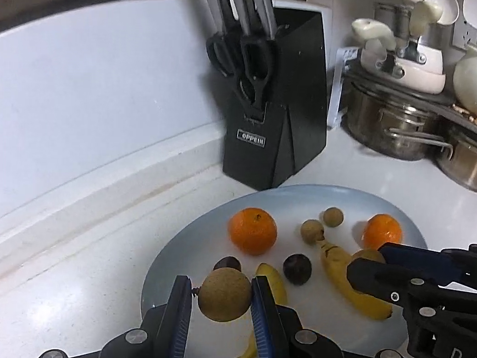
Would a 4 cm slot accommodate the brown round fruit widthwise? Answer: yes
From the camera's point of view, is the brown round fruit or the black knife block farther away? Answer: The black knife block, I'd say.
